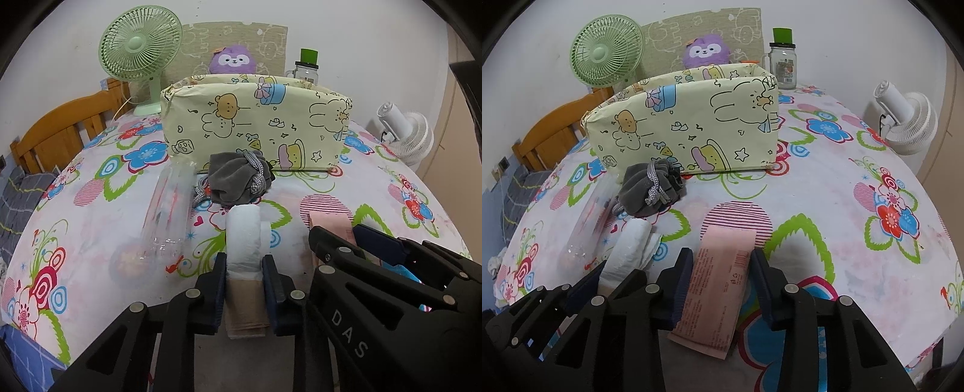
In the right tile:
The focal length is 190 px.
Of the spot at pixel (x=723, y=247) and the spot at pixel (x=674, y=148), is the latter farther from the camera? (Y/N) Y
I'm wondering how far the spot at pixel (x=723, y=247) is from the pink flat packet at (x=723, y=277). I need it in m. Close to 0.023 m.
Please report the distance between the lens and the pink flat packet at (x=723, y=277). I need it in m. 0.113 m.
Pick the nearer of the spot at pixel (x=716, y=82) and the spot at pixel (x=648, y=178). The spot at pixel (x=716, y=82), by the look of it.
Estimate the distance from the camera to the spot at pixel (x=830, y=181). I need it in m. Looks like 0.168 m.
